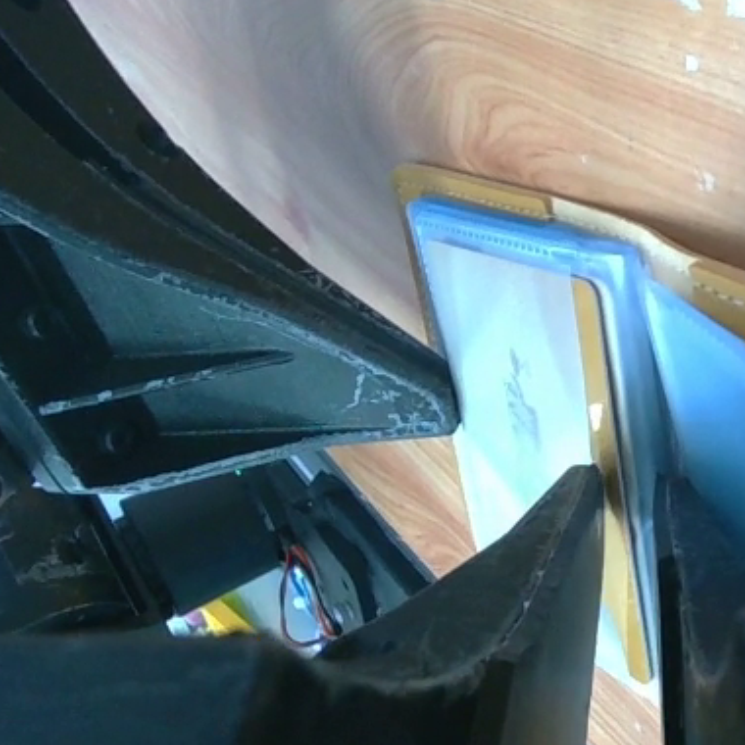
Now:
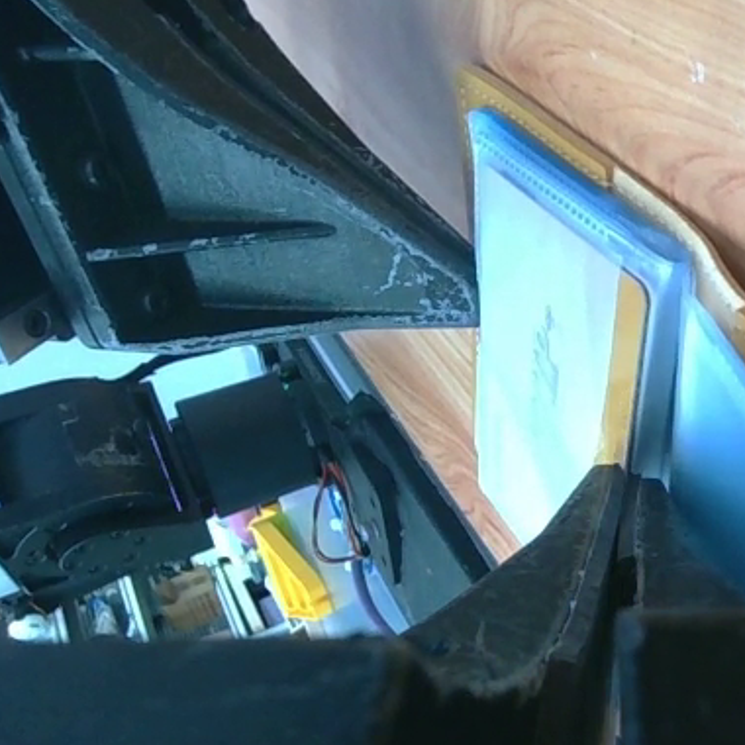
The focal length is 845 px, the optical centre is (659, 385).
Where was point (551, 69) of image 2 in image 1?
[535, 169]
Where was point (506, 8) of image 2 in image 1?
[480, 109]
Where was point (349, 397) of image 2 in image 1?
[309, 478]
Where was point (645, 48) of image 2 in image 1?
[644, 155]
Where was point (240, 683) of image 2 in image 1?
on the gripper
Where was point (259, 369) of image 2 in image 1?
hidden
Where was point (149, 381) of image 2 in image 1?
hidden
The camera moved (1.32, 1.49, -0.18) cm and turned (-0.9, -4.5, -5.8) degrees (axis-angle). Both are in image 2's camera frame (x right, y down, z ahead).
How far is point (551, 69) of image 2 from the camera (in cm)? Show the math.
Same point in image 1: (535, 169)
Lens distortion: small
Corrected for the turn = (535, 169) rotated by (0.9, 4.5, 5.8) degrees = (625, 148)
Shift in y = 148 − 69 = 79 px
Pixels from centre = 148 − 385 = -237 px
Depth = (focal length × move down − pixels from centre × move ahead) ÷ shift = (845 × 1.49 − (-237) × (-0.18)) ÷ 79 = (1259.05 − 42.66) ÷ 79 = 1216.39 ÷ 79 = 15.4 cm
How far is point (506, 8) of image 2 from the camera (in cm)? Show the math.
Same point in image 1: (480, 109)
Lens distortion: small
Corrected for the turn = (480, 109) rotated by (0.9, 4.5, 5.8) degrees = (577, 84)
Shift in y = 84 − 8 = 76 px
Pixels from centre = 84 − 385 = -301 px
Depth = (focal length × move down − pixels from centre × move ahead) ÷ shift = (845 × 1.49 − (-301) × (-0.18)) ÷ 76 = (1259.05 − 54.18) ÷ 76 = 1204.87 ÷ 76 = 15.9 cm
